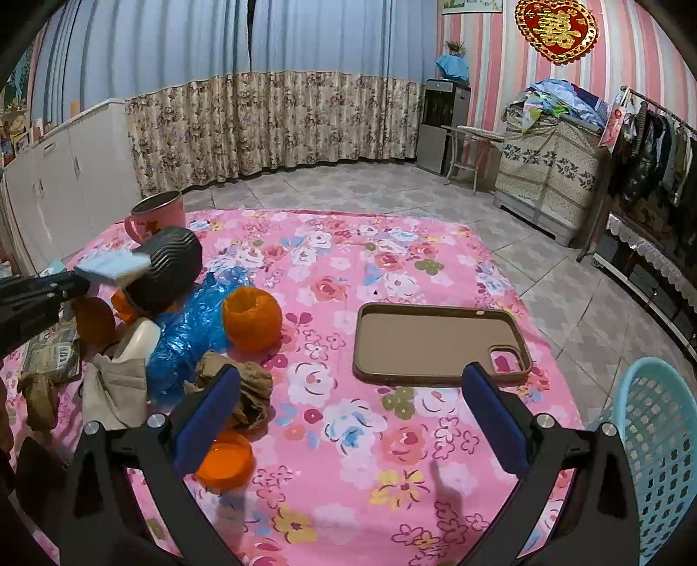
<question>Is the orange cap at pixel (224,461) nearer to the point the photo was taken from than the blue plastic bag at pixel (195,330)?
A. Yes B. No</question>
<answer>A</answer>
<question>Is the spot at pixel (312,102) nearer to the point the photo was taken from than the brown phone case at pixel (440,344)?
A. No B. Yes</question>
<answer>A</answer>
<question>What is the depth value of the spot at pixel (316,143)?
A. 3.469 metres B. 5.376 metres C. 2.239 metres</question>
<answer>C</answer>
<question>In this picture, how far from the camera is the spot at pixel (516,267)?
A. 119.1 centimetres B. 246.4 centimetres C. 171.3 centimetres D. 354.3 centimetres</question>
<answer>A</answer>
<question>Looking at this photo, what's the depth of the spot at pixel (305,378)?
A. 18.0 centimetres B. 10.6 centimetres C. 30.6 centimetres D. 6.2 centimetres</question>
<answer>A</answer>
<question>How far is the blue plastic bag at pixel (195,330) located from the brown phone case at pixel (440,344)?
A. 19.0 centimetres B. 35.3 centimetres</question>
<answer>A</answer>
